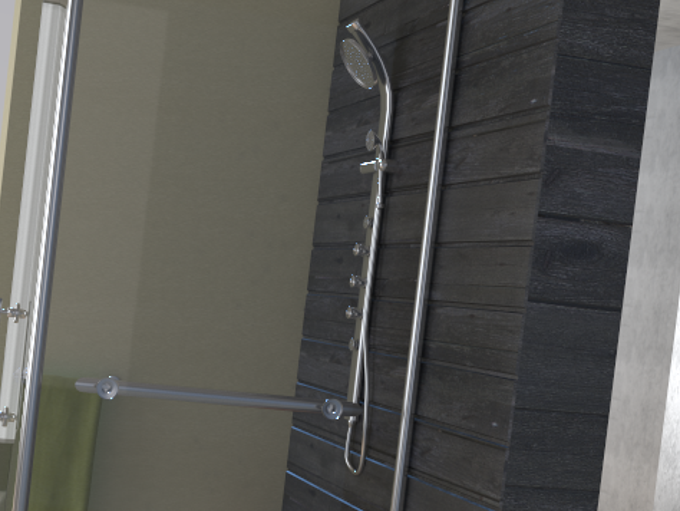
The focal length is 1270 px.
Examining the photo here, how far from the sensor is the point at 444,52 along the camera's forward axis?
2.82 m

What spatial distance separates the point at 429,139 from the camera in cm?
281

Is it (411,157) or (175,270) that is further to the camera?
(411,157)

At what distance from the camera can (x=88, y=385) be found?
2.55 meters

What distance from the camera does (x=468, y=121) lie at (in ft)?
9.02

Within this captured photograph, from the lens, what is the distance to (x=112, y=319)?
2.57 m

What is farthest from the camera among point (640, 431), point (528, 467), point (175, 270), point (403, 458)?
point (640, 431)

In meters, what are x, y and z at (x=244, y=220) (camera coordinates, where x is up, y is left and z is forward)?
(0.07, 0.20, 2.66)

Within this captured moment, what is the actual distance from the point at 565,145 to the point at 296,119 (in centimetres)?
58

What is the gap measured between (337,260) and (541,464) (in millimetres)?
620

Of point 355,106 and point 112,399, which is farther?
point 355,106

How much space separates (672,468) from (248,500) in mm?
4324

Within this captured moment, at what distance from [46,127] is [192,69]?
1.13 feet

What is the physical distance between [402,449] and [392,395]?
12 cm

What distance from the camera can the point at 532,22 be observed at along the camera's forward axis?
8.32 feet

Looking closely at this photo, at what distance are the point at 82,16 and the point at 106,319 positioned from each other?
611mm

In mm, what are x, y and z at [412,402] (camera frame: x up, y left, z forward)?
(-321, -157, 2793)

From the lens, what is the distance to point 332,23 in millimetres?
2730

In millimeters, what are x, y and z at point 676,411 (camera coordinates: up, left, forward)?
(-783, -1669, 6542)

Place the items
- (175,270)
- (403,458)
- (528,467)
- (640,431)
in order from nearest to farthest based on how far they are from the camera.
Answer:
1. (528,467)
2. (175,270)
3. (403,458)
4. (640,431)

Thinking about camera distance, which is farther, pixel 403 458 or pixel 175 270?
pixel 403 458

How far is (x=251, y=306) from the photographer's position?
2669mm

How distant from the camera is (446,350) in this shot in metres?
2.70
